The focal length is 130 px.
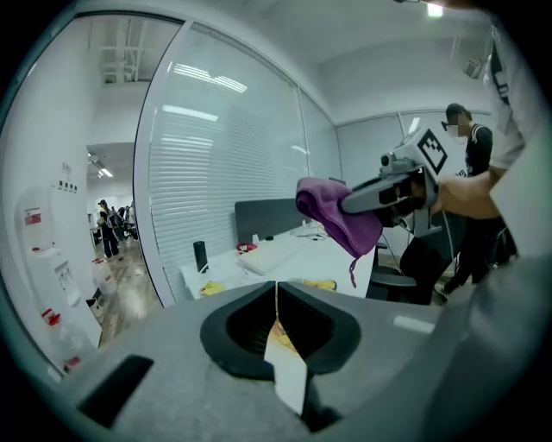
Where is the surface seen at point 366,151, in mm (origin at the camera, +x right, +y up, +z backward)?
(1489, 1130, -1755)

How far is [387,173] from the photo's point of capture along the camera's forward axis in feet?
0.576

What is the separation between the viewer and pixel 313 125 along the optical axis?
133.1 cm

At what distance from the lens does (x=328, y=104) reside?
68.47 inches

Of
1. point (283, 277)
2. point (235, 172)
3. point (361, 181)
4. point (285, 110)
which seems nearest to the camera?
point (283, 277)

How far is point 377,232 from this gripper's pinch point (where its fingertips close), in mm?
154

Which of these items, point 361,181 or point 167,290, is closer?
point 167,290

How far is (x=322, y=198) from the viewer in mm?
159

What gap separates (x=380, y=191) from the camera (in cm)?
14.0

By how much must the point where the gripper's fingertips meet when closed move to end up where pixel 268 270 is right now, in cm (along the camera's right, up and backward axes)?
(-3.3, -12.3, -32.4)

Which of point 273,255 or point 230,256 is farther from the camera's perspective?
point 230,256

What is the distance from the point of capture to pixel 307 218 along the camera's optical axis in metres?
1.139

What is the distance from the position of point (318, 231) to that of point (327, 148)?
1.342 m

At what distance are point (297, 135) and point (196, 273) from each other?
50.97 inches

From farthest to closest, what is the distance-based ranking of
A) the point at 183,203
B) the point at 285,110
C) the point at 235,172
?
the point at 285,110 → the point at 235,172 → the point at 183,203

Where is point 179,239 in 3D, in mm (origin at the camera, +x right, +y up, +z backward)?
(-418, -86, -489)

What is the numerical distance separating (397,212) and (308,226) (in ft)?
2.898

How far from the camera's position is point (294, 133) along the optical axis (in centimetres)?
106.5

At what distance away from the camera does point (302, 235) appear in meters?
0.823

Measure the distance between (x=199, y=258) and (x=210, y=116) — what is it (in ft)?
2.310

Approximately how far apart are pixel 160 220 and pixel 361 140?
2681mm

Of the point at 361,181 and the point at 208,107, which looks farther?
the point at 361,181

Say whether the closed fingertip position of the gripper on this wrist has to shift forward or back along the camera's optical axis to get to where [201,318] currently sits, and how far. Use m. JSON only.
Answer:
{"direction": "back", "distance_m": 0.061}

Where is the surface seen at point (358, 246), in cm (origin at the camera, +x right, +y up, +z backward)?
(10.8, -3.5, -15.3)

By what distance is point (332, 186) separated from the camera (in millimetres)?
167

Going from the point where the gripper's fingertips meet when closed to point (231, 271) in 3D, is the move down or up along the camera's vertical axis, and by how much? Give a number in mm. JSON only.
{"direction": "down", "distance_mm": 137}

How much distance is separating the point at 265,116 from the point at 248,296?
3.602 feet
